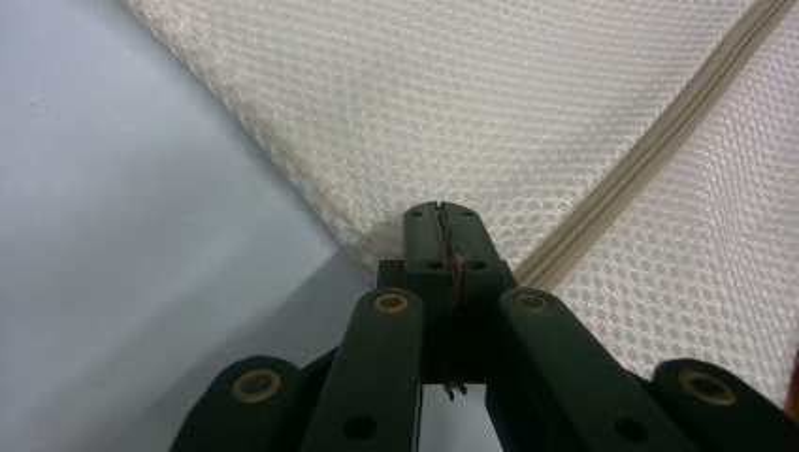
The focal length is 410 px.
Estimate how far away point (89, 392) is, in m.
0.089
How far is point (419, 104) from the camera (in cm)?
12.2
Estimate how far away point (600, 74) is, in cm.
14.2
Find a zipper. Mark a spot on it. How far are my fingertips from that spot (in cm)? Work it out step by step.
Where the fingertips would meet: at (434, 253), depth ≈ 11.4 cm
Zipper: at (660, 121), depth ≈ 14.0 cm
Ahead = object depth - fingertip depth = 14.0 - 11.4 = 2.6 cm
Right of the fingertips ≈ 8.1 cm
Down from the fingertips ≈ -4.4 cm
Distance = sqrt(ahead^2 + right^2 + down^2) = sqrt(2.6^2 + 8.1^2 + (-4.4)^2) = 9.6 cm
